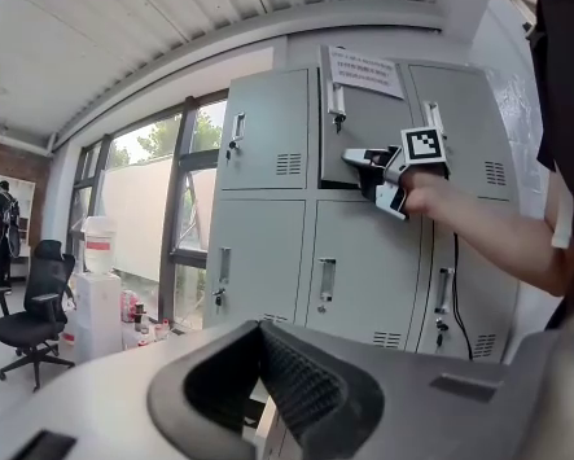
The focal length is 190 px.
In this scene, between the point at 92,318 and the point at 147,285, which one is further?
the point at 147,285

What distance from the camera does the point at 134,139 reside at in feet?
5.965

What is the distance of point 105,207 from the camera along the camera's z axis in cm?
184.0

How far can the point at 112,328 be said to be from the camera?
1.094 meters

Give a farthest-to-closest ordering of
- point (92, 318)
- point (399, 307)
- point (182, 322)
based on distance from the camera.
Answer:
point (182, 322) > point (92, 318) > point (399, 307)

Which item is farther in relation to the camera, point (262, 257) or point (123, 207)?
point (123, 207)

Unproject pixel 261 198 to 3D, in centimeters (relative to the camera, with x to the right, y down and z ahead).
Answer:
(-7.3, -8.9, 55.0)

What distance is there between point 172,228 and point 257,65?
1.523 meters

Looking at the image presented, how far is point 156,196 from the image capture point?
5.286 feet

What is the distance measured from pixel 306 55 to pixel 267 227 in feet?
4.128

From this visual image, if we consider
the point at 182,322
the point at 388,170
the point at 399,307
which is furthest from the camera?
the point at 182,322

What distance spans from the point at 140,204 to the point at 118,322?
1169 mm

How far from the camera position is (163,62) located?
3.919ft

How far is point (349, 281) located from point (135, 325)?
175.8 cm

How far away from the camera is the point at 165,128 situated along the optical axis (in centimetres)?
167.4

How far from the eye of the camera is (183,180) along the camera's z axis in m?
1.545

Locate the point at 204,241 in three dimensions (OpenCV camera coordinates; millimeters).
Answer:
(-670, 97, 1494)

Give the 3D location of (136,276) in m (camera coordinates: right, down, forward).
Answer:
(-1.528, 0.497, 1.630)

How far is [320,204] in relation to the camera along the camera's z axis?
51.1 centimetres

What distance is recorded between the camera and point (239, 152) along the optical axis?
579mm

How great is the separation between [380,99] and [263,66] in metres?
1.308

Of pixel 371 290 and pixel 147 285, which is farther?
pixel 147 285

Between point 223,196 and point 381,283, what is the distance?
0.502 meters
